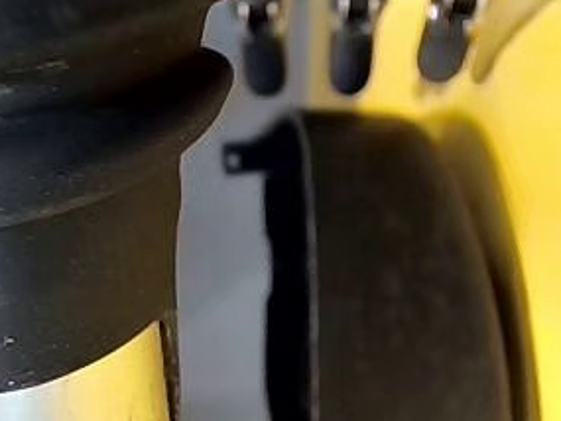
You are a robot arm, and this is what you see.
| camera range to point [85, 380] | 8.1 centimeters |
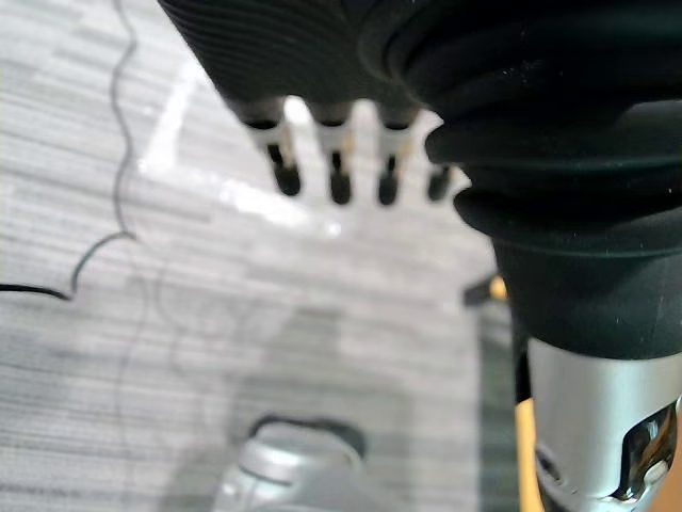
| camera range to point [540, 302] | 7.0 centimeters |
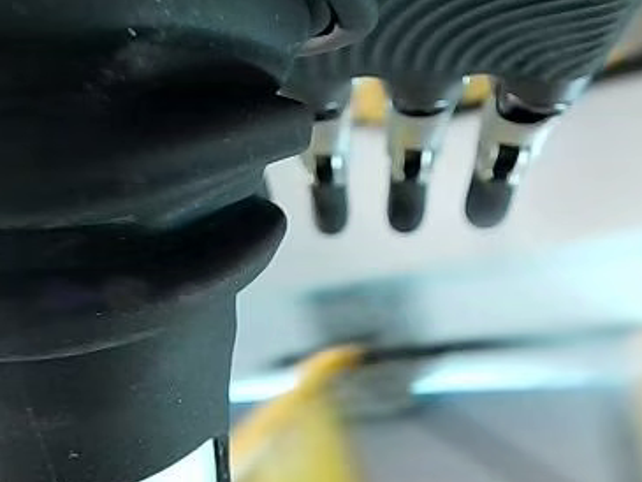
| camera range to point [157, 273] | 6.7 centimeters |
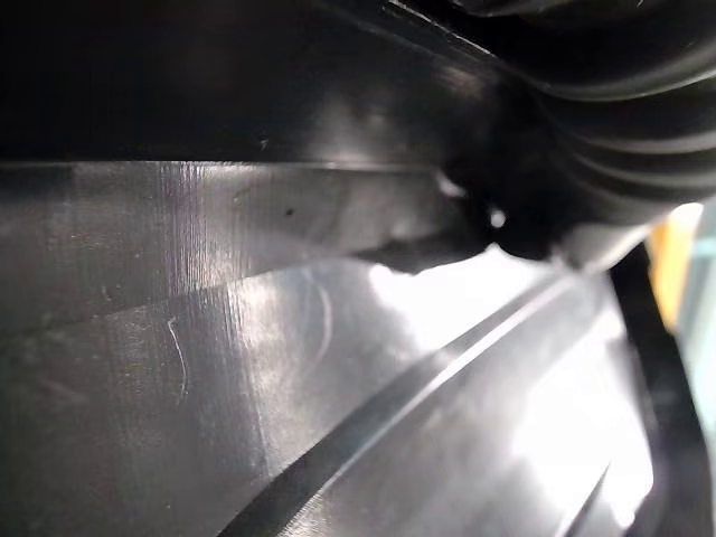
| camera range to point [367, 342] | 9.0 centimeters |
